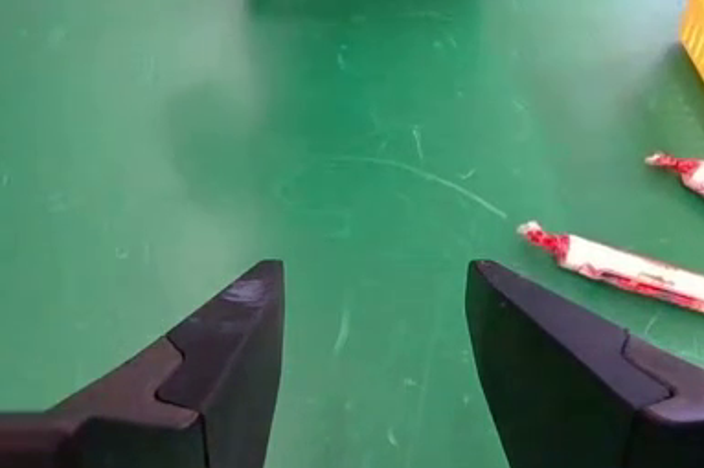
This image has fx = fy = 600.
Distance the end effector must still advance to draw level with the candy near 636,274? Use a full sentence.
For the fingertips to be even with the candy near 636,274, the arm must advance 9.2 centimeters.

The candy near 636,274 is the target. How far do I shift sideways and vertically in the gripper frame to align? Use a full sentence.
Aligning the claw with the candy near 636,274 in the tool frame takes 9.6 centimeters right and 4.4 centimeters down.

